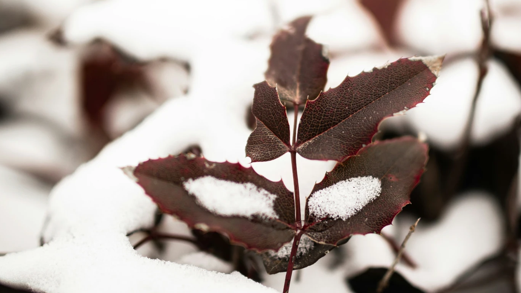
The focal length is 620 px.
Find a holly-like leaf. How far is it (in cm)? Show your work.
Location: (220, 198)
Endpoints: (125, 170), (292, 225)
Size in pixels = √((292 - 125)² + (225 - 170)²) = 176 px
Actual size ≈ 4.3 cm
Distance from the camera = focal length · actual size / size in pixels = 620 · 4.3 / 176 = 15.1 cm
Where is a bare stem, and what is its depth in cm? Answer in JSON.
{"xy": [482, 69], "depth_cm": 19.7}
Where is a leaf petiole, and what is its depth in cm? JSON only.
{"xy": [296, 204], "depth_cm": 16.2}
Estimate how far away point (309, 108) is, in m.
0.165
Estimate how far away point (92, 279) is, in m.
0.164
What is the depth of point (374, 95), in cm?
16.1
